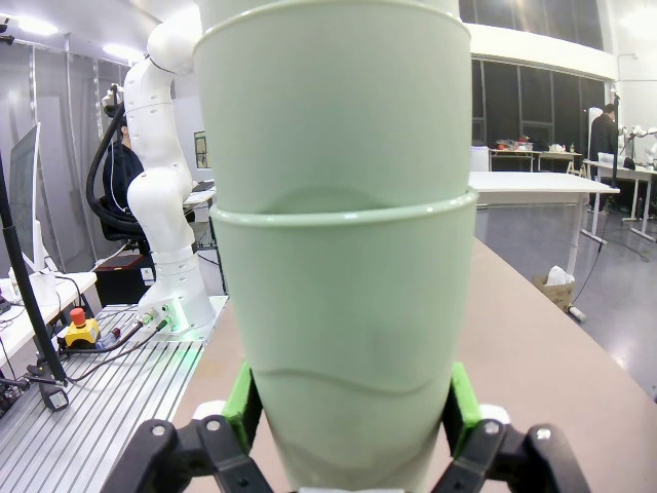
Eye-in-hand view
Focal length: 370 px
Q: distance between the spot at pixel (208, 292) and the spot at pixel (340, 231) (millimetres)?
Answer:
2651 mm
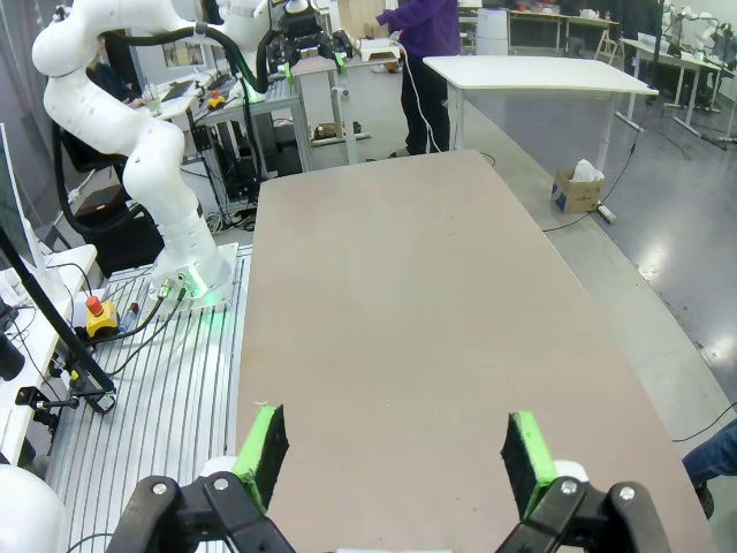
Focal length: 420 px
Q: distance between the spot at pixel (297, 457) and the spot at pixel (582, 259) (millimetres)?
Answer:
2004 mm
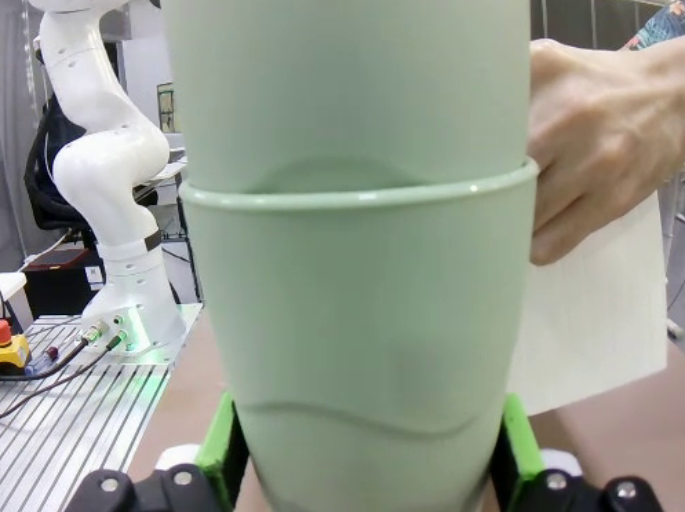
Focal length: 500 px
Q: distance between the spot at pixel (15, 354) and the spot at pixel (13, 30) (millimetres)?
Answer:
4023 mm
